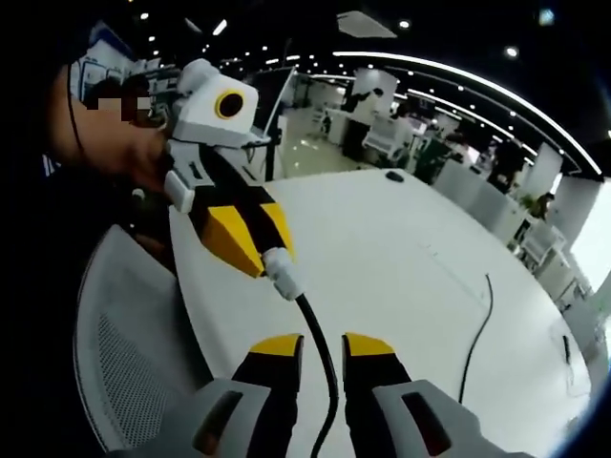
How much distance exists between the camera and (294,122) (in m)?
4.775

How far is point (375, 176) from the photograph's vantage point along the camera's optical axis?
2.891ft

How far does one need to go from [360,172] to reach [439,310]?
698 mm

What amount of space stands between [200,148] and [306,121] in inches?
209.01

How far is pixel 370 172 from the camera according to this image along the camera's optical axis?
0.919m

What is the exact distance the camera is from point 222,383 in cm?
4.8

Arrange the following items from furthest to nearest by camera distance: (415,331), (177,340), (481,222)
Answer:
(481,222) → (415,331) → (177,340)

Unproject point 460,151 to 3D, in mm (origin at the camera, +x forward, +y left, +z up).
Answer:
(1830, -1784, 1052)

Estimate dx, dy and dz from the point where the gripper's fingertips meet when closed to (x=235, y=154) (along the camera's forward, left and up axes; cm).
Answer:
(5.0, 8.2, 14.3)

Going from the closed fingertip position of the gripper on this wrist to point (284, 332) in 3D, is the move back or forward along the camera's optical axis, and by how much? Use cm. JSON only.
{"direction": "forward", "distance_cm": 16.3}

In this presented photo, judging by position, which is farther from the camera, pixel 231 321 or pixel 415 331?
pixel 415 331

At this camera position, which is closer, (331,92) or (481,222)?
(481,222)

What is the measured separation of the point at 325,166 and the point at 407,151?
1.372 m

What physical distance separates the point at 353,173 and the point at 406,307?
65.6 cm

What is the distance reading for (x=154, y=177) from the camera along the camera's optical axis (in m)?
0.150

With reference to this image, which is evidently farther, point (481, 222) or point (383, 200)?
point (481, 222)

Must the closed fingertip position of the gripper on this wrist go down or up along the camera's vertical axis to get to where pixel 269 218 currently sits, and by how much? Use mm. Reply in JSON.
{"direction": "up", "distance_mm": 75}

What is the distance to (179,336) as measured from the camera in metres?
0.233

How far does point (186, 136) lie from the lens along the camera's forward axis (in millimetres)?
135

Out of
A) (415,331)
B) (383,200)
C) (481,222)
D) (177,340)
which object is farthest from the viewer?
(481,222)

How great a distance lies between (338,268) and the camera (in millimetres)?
412

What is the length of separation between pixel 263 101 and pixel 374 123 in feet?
8.387

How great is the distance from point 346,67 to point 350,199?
20.519 feet

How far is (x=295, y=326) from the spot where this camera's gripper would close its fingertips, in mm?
195

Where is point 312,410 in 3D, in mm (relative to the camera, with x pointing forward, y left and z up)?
(199, 3, -236)

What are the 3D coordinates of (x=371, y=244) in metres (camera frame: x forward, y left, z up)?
(0.493, -0.143, -0.019)

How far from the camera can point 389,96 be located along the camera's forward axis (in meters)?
4.387
